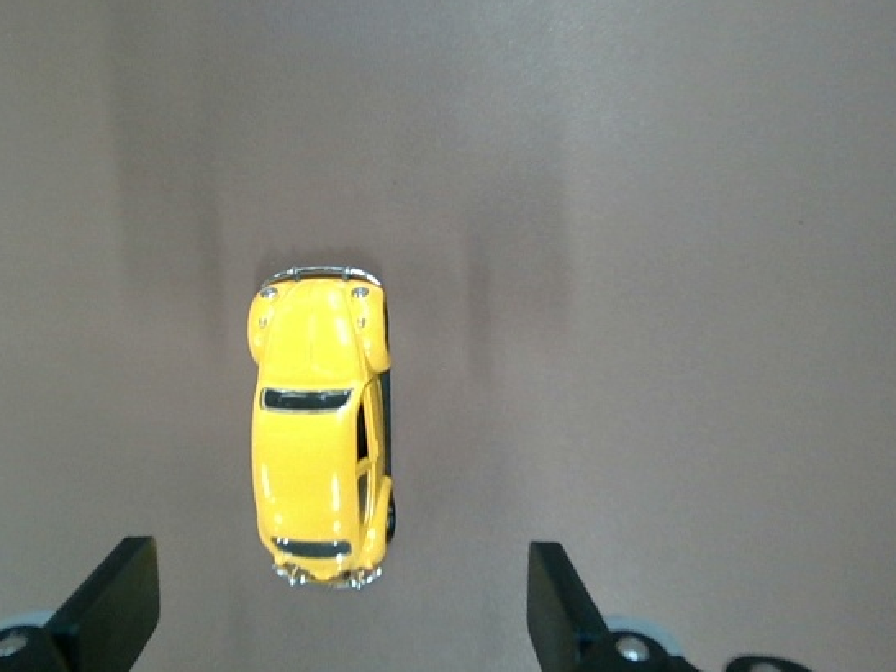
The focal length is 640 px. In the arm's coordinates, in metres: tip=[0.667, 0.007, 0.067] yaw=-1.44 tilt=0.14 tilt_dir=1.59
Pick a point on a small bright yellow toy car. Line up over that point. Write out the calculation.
Small bright yellow toy car: pixel (323, 484)
Going straight down, the gripper lands at: (376, 487)
Gap right in the image ≈ -0.015 m
Gap up in the image ≈ 0.006 m
Image right, in the arm's axes = (cos(yaw), sin(yaw)) = (cos(-1.44), sin(-1.44)) = (0.130, -0.991)
Image up, in the arm's axes = (-sin(yaw), cos(yaw)) = (0.991, 0.130)
Move = gap right · image right + gap up · image up = -0.015 · (0.130, -0.991) + 0.006 · (0.991, 0.130) = (0.004, 0.016) m
Target = tip + move = (0.667, 0.007) + (0.004, 0.016) = (0.671, 0.023) m
Distance to move = √(0.004² + 0.016²) = 0.016 m
Lined up already (within 0.02 m)? 0.016 < 0.02, so yes
